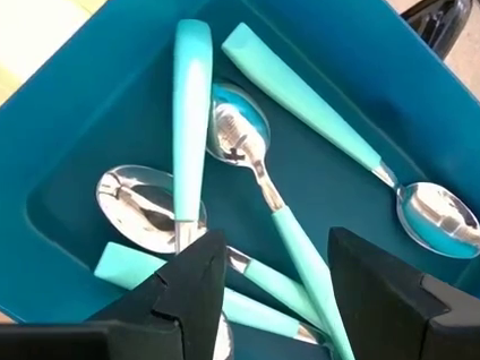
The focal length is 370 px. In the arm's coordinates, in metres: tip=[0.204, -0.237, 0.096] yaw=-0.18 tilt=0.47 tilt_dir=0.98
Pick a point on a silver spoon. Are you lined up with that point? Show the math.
Silver spoon: at (238, 129)
Where the gripper would land: (235, 230)
Offset right in the image ≈ 0.000 m
Offset up in the image ≈ 0.053 m
Image right, in the arm's axes = (cos(yaw), sin(yaw)) = (cos(-0.18), sin(-0.18)) = (0.984, -0.179)
Image up, in the arm's axes = (-sin(yaw), cos(yaw)) = (0.179, 0.984)
Move = offset right × image right + offset up × image up = 0.000 × (0.984, -0.179) + 0.053 × (0.179, 0.984) = (0.009, 0.052) m
New position = tip + move = (0.204, -0.237) + (0.009, 0.052) = (0.213, -0.185) m
Length of the move = √(0.009² + 0.052²) = 0.053 m
Lined up (within 0.02 m)? 0.053 ≥ 0.02, so no
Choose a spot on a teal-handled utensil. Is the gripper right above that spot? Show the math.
Teal-handled utensil: at (439, 222)
Where the gripper would land: (235, 230)
Offset right in the image ≈ 0.121 m
Offset up in the image ≈ 0.004 m
Image right, in the arm's axes = (cos(yaw), sin(yaw)) = (cos(-0.18), sin(-0.18)) = (0.984, -0.179)
Image up, in the arm's axes = (-sin(yaw), cos(yaw)) = (0.179, 0.984)
Move = offset right × image right + offset up × image up = 0.121 × (0.984, -0.179) + 0.004 × (0.179, 0.984) = (0.120, -0.018) m
New position = tip + move = (0.204, -0.237) + (0.120, -0.018) = (0.324, -0.255) m
Length of the move = √(0.120² + (-0.018)²) = 0.121 m
Lined up (within 0.02 m)? 0.121 ≥ 0.02, so no
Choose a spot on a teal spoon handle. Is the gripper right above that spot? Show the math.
Teal spoon handle: at (266, 69)
Where the gripper would land: (235, 230)
Offset right in the image ≈ 0.013 m
Offset up in the image ≈ 0.084 m
Image right, in the arm's axes = (cos(yaw), sin(yaw)) = (cos(-0.18), sin(-0.18)) = (0.984, -0.179)
Image up, in the arm's axes = (-sin(yaw), cos(yaw)) = (0.179, 0.984)
Move = offset right × image right + offset up × image up = 0.013 × (0.984, -0.179) + 0.084 × (0.179, 0.984) = (0.028, 0.080) m
New position = tip + move = (0.204, -0.237) + (0.028, 0.080) = (0.232, -0.157) m
Length of the move = √(0.028² + 0.080²) = 0.085 m
Lined up (within 0.02 m)? 0.085 ≥ 0.02, so no
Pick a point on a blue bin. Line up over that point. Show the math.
Blue bin: at (11, 231)
Where the gripper would land: (235, 230)
Offset right in the image ≈ -0.107 m
Offset up in the image ≈ 0.001 m
Image right, in the arm's axes = (cos(yaw), sin(yaw)) = (cos(-0.18), sin(-0.18)) = (0.984, -0.179)
Image up, in the arm's axes = (-sin(yaw), cos(yaw)) = (0.179, 0.984)
Move = offset right × image right + offset up × image up = -0.107 × (0.984, -0.179) + 0.001 × (0.179, 0.984) = (-0.105, 0.020) m
New position = tip + move = (0.204, -0.237) + (-0.105, 0.020) = (0.099, -0.217) m
Length of the move = √((-0.105)² + 0.020²) = 0.107 m
Lined up already (within 0.02 m)? 0.107 ≥ 0.02, so no
